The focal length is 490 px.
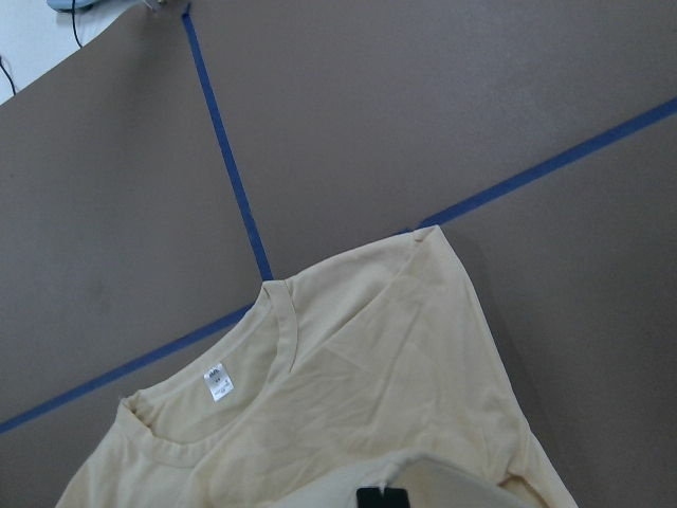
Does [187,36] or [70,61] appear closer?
[187,36]

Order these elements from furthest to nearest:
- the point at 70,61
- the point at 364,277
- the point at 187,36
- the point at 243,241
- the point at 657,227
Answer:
the point at 70,61 → the point at 187,36 → the point at 243,241 → the point at 364,277 → the point at 657,227

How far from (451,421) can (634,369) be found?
0.121 meters

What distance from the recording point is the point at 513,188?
0.365 metres

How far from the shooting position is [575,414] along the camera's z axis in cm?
31.3

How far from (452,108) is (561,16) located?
0.109 metres

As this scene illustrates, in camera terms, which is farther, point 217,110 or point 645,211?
point 217,110

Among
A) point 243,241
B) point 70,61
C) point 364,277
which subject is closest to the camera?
point 364,277

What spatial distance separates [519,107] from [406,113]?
9.0 centimetres

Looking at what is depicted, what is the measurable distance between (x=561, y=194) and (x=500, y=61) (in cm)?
12.3

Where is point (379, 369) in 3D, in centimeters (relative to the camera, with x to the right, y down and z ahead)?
(2.9, 8.7, 36.4)

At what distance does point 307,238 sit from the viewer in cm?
41.8

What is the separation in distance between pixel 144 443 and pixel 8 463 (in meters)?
0.168

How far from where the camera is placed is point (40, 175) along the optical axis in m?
0.563

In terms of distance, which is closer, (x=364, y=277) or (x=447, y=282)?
(x=447, y=282)

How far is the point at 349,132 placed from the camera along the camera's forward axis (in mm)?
429

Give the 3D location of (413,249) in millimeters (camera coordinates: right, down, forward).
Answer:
(57, -2, 378)

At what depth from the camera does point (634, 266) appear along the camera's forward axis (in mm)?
323

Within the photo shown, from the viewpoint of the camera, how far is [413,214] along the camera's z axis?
38.9 cm

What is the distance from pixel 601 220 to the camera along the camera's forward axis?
1.108 ft

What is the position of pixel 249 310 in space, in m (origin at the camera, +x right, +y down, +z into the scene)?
(-0.078, 0.050, 0.421)

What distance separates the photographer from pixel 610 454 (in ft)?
0.988

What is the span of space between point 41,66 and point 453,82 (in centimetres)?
69.7
